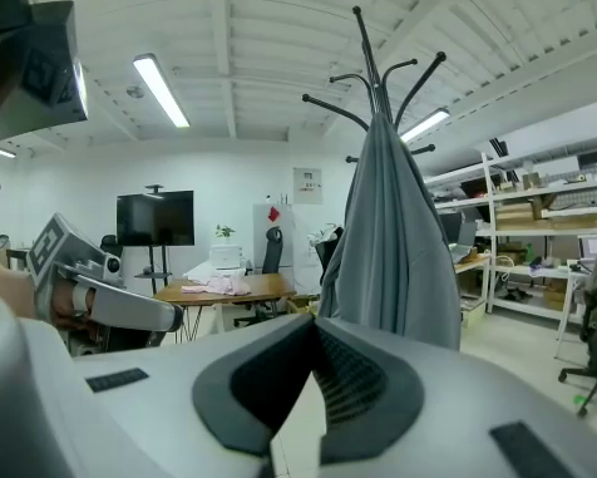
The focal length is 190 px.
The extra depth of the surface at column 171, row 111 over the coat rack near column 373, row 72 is one hundred twenty-three centimetres.
